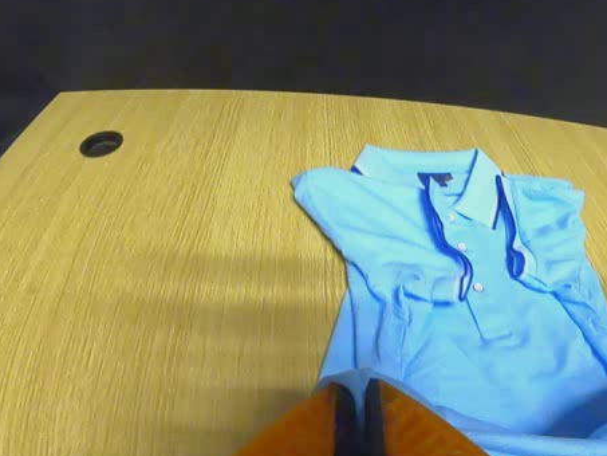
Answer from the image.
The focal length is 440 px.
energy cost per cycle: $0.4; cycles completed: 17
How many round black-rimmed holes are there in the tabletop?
There is one round hole in the tabletop.
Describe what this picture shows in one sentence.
A light blue polo shirt with its sleeves folded inward lies on a wooden table, with an orange gripper at the bottom of the view.
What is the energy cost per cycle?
The energy cost per cycle is $0.4.
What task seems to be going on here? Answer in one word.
Folding
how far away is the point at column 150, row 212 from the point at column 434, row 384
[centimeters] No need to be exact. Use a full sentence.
The point at column 150, row 212 lies at a distance from the point at column 434, row 384 of about 31 centimeters.
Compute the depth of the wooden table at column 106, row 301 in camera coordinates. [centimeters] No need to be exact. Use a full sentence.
The estimated depth of the wooden table at column 106, row 301 from the camera is 32 centimeters.
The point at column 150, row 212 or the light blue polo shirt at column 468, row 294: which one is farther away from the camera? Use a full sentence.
Of the two, the point at column 150, row 212 and the light blue polo shirt at column 468, row 294, the farther is the point at column 150, row 212.
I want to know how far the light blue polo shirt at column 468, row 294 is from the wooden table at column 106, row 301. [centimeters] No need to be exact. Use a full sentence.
The wooden table at column 106, row 301 lies at a distance from the light blue polo shirt at column 468, row 294 of about 30 centimeters.
